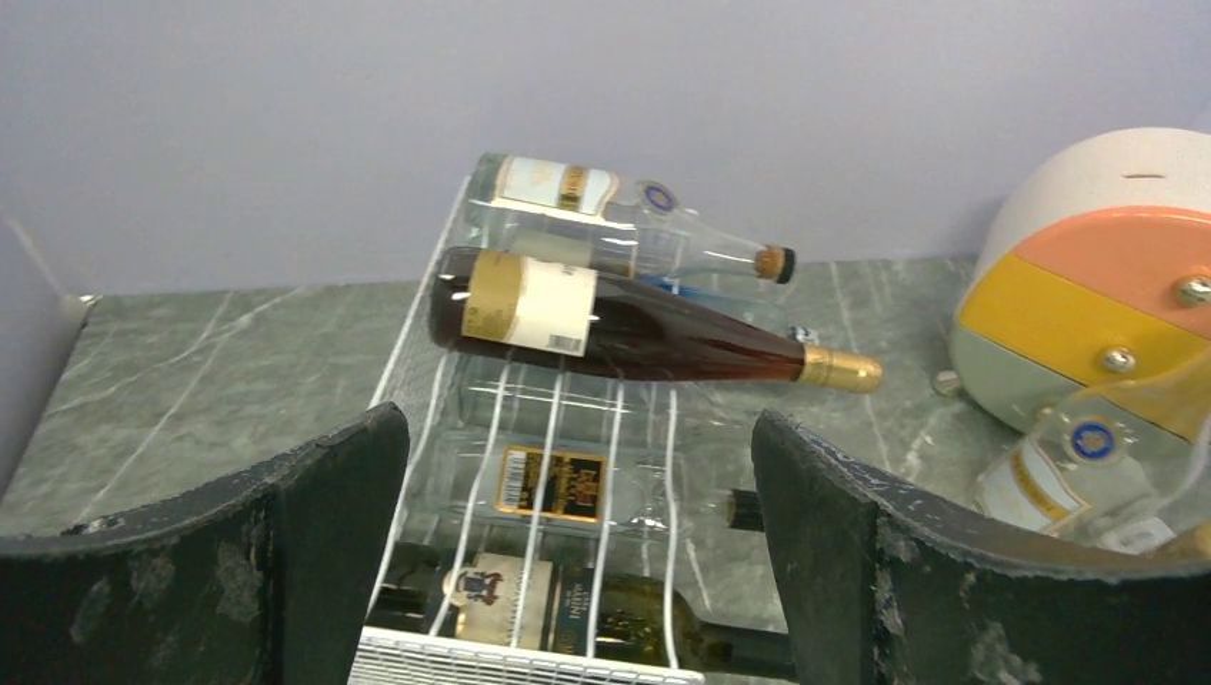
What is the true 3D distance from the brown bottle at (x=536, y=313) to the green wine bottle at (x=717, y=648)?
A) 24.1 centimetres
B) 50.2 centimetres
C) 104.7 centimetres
A
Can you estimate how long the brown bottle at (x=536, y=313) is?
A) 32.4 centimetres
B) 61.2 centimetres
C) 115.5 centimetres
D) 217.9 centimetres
A
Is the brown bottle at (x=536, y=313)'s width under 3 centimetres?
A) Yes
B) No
B
